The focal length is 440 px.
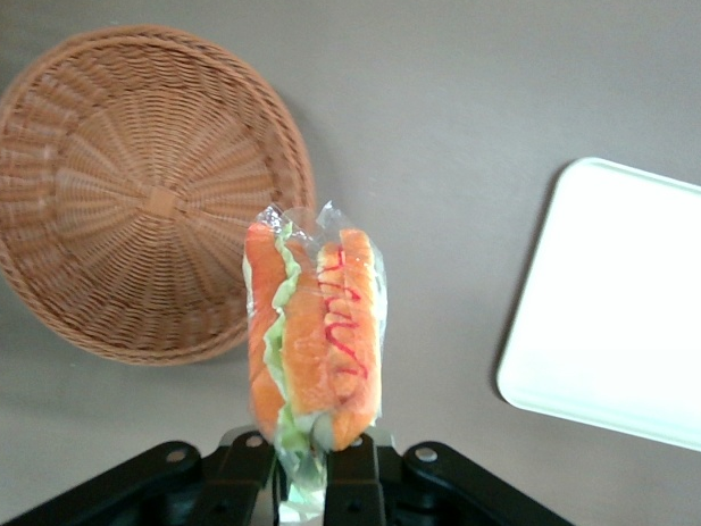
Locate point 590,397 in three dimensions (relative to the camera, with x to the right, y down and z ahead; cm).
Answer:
(25.7, 14.4, 47.0)

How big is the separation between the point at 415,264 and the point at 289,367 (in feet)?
1.126

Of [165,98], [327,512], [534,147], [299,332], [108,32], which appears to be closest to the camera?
[327,512]

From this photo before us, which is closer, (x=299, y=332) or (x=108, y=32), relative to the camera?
(x=299, y=332)

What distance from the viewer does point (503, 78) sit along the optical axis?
0.427m

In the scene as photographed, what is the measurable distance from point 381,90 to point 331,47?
62 millimetres

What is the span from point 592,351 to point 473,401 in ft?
0.447

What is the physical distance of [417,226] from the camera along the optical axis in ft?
1.457

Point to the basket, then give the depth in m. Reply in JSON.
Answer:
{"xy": [130, 191], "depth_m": 0.416}

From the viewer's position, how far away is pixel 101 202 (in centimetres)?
41.8

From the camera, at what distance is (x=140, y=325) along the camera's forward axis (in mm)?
423

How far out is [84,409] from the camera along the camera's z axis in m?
0.462

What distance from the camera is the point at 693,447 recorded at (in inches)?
18.91

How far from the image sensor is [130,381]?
459mm

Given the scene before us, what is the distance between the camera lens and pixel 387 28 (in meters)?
0.418

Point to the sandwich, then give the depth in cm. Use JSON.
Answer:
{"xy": [315, 334], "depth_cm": 12.2}

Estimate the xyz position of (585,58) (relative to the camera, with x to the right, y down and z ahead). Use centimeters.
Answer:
(22.8, -19.8, 42.6)

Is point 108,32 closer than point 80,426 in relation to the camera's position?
Yes

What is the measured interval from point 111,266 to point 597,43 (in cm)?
51.8
